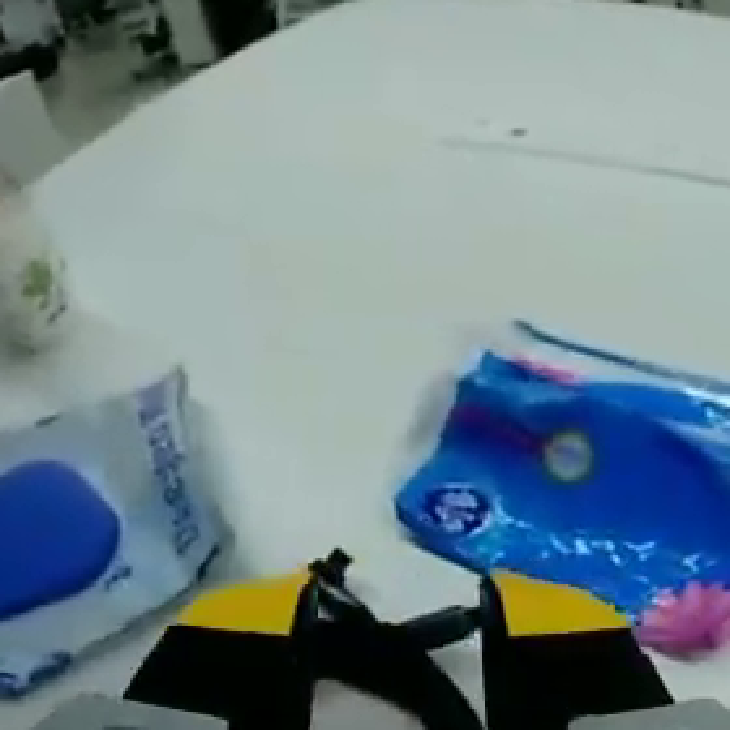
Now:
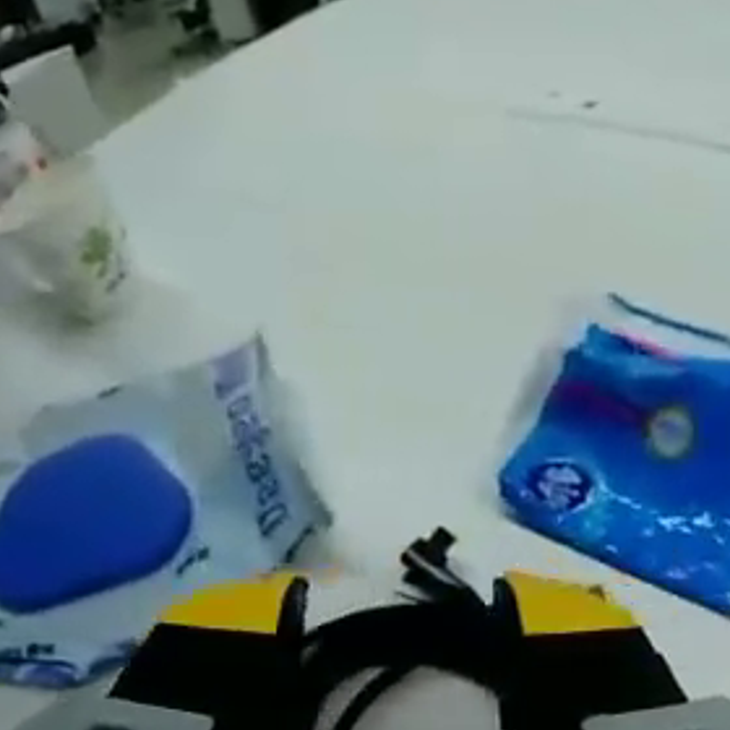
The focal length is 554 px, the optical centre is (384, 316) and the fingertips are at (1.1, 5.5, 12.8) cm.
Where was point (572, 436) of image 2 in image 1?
[469, 461]
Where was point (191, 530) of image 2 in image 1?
[117, 550]
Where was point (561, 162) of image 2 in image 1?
[487, 191]
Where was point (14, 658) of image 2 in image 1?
out of view
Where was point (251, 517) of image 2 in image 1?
[168, 537]
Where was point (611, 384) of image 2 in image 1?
[505, 411]
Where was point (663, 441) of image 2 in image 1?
[561, 466]
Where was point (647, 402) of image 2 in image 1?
[543, 428]
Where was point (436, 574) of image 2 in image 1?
[334, 594]
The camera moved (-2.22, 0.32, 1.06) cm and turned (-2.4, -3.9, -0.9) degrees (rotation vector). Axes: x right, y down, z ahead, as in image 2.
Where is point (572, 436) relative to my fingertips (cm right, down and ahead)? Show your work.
In image 1: (469, 461)
Lens distortion: too large to triangulate
Depth by eye ≈ 18.3 cm
Right of the camera ≈ 6.6 cm
Down from the camera ≈ 4.2 cm
Offset = (right, down, depth) − fingertips = (6.6, 4.2, 18.3) − (1.1, 5.5, 12.8) = (5.5, -1.3, 5.5) cm
Is that point where the fingertips would close? no
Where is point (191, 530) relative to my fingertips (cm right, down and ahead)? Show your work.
In image 1: (117, 550)
Lens distortion: too large to triangulate
Depth by eye ≈ 18.3 cm
Right of the camera ≈ -7.0 cm
Down from the camera ≈ 7.8 cm
Offset = (right, down, depth) − fingertips = (-7.0, 7.8, 18.3) − (1.1, 5.5, 12.8) = (-8.1, 2.3, 5.5) cm
Is that point where the fingertips would close? no
